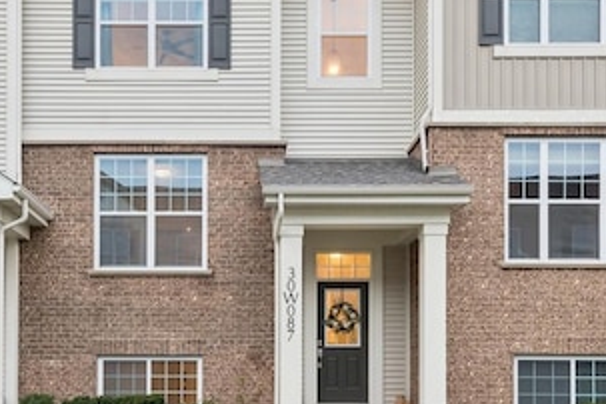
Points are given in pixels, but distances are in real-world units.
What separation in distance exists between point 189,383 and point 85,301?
80.1 inches

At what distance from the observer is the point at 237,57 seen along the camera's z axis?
16.4 metres

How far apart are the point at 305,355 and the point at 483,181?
3.86 metres

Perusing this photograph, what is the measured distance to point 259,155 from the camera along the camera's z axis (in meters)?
16.3

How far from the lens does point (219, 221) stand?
53.4 feet

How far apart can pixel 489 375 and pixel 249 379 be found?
3578 millimetres

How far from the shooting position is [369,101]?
667 inches

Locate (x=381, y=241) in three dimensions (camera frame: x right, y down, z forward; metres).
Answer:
(1.20, 0.60, 16.43)

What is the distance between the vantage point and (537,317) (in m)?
15.4

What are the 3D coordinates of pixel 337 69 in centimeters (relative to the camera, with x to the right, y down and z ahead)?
(54, -214, 1695)

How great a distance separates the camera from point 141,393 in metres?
16.2

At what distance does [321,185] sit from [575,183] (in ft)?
12.8

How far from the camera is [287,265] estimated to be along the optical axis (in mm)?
14640

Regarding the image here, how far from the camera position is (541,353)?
15.4 metres

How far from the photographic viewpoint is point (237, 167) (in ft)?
53.5

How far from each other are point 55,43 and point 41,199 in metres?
2.47

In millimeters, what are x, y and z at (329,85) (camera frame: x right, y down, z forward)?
(412, -1877, 16869)

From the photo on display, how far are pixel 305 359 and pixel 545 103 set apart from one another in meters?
5.31
